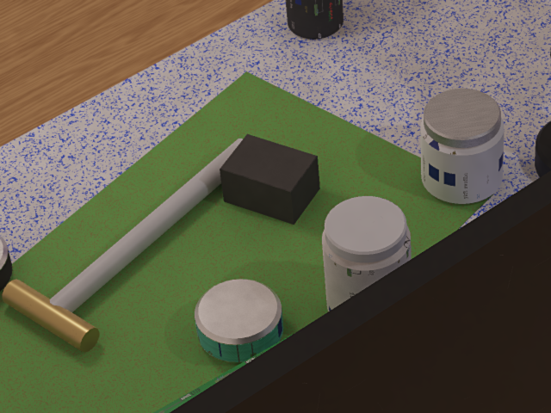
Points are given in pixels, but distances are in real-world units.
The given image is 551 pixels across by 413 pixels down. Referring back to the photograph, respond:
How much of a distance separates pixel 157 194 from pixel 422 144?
0.290 metres

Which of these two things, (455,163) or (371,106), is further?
(371,106)

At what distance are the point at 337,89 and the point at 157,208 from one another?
0.279 meters

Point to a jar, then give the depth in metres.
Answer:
(362,245), 1.633 metres

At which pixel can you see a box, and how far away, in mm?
(270, 179), 1802 mm

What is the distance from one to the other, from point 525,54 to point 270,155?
1.155ft

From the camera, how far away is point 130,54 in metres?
3.316

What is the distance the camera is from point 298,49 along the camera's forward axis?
202.6 cm

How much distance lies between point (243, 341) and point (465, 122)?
1.070ft

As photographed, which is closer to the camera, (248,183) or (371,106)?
(248,183)

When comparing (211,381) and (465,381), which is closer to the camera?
(465,381)

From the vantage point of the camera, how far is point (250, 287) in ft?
5.631

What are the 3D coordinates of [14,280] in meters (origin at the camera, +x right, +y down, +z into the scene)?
(-0.262, 0.075, 1.759)

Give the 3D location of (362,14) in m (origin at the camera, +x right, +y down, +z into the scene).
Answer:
(0.103, -0.227, 2.063)

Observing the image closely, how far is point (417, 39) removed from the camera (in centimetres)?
202.3

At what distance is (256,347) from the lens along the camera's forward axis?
168.0cm

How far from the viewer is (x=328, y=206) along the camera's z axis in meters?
1.839

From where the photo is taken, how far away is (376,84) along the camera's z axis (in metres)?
1.972

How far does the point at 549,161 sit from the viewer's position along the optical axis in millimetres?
1814
